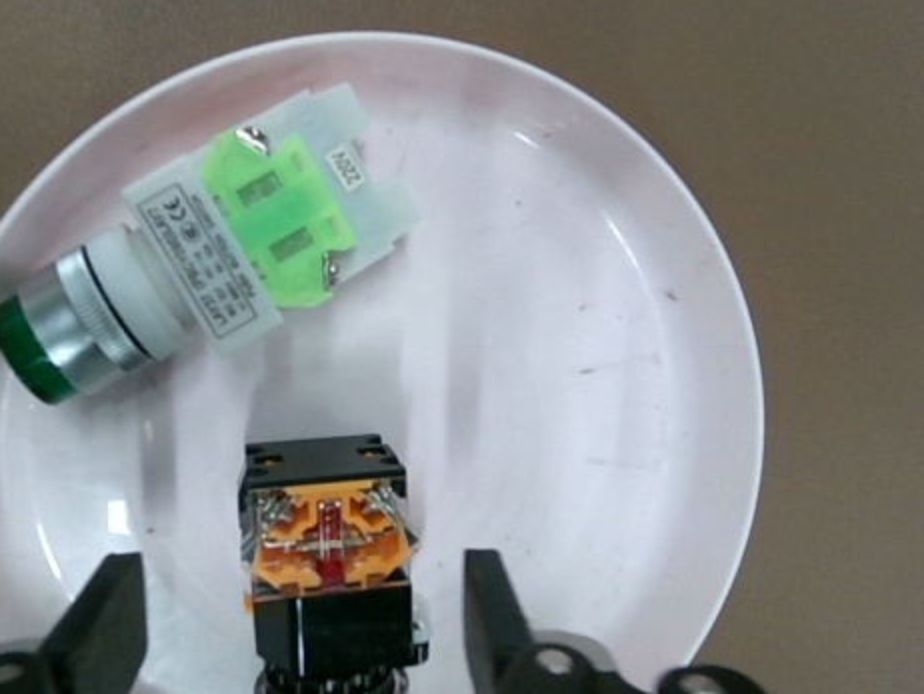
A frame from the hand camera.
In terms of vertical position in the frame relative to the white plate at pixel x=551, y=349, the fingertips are further down.
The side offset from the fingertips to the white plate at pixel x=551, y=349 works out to 5.9 cm right.
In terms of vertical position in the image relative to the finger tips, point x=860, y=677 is further down.
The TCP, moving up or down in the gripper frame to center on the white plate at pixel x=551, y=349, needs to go 4.6 cm up.
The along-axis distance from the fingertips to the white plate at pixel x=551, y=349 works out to 3.0 cm.
